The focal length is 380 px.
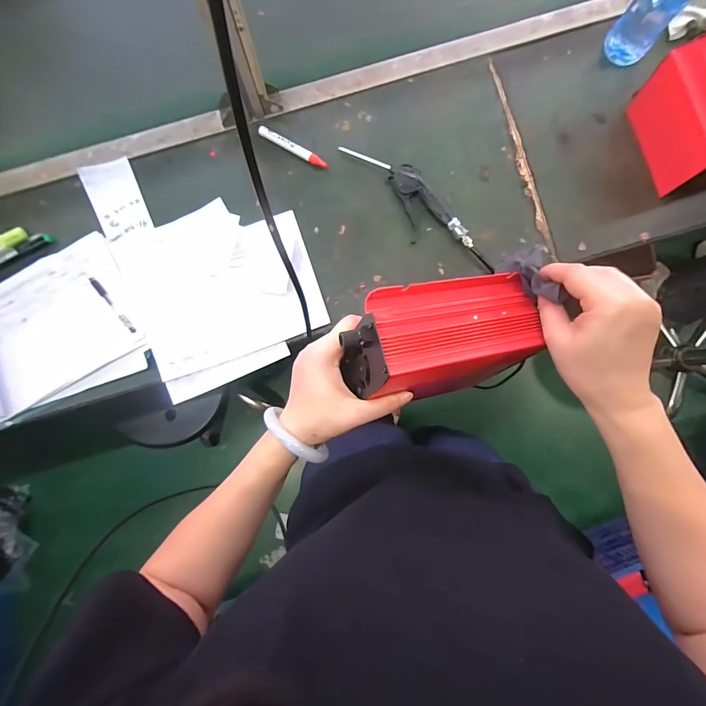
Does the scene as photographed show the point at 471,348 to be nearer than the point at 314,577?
No

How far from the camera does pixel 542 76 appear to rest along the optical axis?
64.7 centimetres

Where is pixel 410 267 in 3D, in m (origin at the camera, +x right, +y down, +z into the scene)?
(0.099, -0.145, 0.646)

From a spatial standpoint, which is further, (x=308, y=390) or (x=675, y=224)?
(x=675, y=224)

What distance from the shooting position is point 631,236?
2.072 ft

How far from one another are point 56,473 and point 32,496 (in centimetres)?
8.6

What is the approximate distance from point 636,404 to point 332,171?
56.7 centimetres

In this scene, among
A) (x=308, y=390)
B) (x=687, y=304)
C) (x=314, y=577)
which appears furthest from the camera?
(x=687, y=304)

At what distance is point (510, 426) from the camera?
1117mm

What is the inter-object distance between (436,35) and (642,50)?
486 mm

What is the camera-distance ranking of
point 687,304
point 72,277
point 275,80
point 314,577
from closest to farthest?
point 314,577 < point 72,277 < point 275,80 < point 687,304

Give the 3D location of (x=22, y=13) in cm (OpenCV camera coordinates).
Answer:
(-58.7, -60.2, 67.1)

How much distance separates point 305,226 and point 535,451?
901mm

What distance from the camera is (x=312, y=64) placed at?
84.4 centimetres

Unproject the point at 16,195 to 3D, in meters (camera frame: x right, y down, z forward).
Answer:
(-0.590, -0.277, 0.663)

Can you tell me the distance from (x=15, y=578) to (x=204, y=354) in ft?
3.485

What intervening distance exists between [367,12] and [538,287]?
905mm

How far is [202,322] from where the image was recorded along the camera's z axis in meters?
0.638

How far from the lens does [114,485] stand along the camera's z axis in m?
1.368

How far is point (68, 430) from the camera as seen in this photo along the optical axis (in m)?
1.263

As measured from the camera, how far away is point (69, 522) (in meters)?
1.263

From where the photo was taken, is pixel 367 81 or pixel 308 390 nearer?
pixel 308 390

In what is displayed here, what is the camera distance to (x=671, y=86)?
20.66 inches
